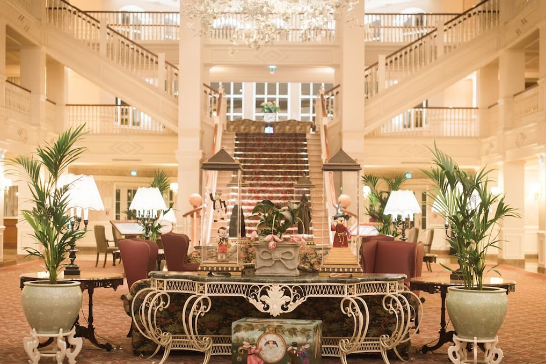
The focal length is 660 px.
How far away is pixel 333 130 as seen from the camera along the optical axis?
605 inches

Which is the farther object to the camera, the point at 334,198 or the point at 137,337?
the point at 334,198

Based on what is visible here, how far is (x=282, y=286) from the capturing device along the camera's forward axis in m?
5.23

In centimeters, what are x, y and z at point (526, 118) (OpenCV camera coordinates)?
(553, -139, 1457)

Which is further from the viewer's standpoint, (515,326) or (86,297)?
(86,297)

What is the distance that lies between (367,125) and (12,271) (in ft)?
26.5

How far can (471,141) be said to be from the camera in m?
16.9

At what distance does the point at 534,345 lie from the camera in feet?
20.3

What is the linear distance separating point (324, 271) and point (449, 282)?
1081mm

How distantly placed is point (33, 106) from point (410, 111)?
9.18 meters

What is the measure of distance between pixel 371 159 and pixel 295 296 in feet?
37.8

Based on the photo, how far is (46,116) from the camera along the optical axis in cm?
1642

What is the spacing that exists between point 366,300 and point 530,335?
2.09m

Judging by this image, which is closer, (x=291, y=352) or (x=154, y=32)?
(x=291, y=352)

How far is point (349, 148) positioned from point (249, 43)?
439cm

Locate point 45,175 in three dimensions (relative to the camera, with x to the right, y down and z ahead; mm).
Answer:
(-5173, -140, 15048)

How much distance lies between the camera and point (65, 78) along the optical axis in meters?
17.6

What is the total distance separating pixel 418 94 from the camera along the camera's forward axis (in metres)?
15.2

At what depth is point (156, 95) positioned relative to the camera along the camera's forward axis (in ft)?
49.3

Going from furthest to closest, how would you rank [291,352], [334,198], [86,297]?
[334,198] > [86,297] > [291,352]

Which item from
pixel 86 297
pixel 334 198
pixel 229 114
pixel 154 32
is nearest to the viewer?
pixel 86 297

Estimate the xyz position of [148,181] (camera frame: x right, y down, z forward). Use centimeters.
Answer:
(-367, -2, 1954)

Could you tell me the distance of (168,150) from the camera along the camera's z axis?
16.8 m
